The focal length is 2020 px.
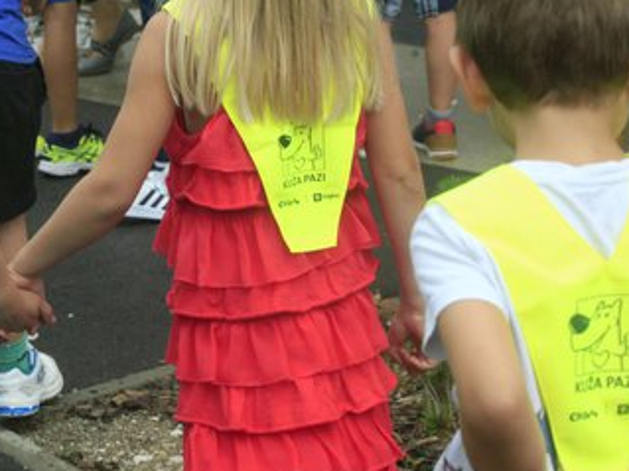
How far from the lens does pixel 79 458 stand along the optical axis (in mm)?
5272

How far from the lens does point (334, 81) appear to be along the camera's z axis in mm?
3679

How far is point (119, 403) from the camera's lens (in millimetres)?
5606

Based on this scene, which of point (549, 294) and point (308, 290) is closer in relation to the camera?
point (549, 294)

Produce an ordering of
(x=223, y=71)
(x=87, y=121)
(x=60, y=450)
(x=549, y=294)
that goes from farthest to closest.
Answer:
1. (x=87, y=121)
2. (x=60, y=450)
3. (x=223, y=71)
4. (x=549, y=294)

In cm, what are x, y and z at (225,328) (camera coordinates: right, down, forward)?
(-16, 17, 367)

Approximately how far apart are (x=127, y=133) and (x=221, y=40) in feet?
0.78

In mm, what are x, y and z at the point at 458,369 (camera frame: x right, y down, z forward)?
(172, 161, 2447)

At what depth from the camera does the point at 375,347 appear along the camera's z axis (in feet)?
12.3

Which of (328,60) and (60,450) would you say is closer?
(328,60)

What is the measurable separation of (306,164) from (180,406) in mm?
516

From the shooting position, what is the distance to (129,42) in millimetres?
9931

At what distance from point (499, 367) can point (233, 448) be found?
1301 mm

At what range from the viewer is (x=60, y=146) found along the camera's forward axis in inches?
313

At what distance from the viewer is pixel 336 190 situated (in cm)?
369

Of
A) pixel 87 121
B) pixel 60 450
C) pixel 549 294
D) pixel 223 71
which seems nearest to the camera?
pixel 549 294

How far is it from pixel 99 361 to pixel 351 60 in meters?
2.48

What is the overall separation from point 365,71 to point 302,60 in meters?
0.15

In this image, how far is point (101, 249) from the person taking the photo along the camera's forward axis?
23.2ft

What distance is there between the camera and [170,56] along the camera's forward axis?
3575 millimetres

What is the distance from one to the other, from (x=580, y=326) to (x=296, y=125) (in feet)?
3.94

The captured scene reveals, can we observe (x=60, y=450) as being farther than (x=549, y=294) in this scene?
Yes

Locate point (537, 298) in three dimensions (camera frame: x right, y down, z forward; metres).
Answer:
(0.28, 0.08, 2.53)
